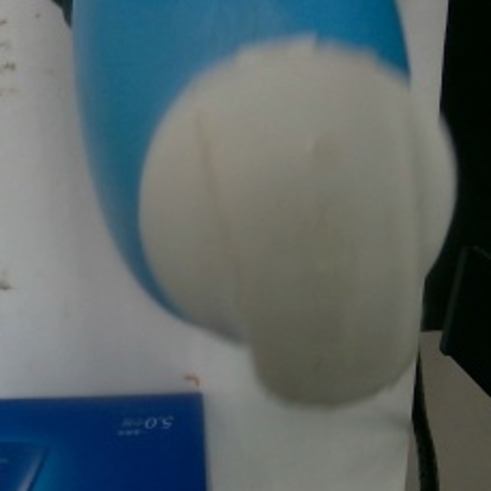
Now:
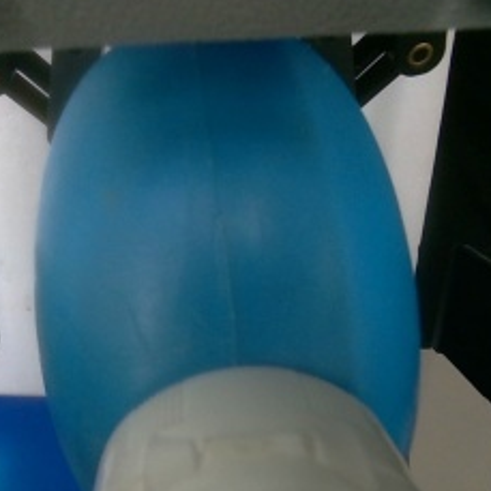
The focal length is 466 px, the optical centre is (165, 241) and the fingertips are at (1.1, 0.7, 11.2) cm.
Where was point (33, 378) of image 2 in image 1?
[74, 380]
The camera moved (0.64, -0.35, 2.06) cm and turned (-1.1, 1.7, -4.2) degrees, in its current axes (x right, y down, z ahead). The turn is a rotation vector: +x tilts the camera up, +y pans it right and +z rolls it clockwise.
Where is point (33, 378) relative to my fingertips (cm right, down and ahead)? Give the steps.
Match in image 1: (74, 380)
Lens distortion: small, but the point shifts too little to triangulate reliably
Depth ≈ 28.8 cm
Right of the camera = (x - centre x) * depth / focal length = (33 - 165) * 28.8 / 466 = -8.2 cm
Down from the camera = (y - centre y) * depth / focal length = (378 - 241) * 28.8 / 466 = 8.5 cm
Offset = (right, down, depth) - fingertips = (-8.2, 8.5, 28.8) - (1.1, 0.7, 11.2) = (-9.3, 7.8, 17.6) cm
Is that point where the fingertips would close? no
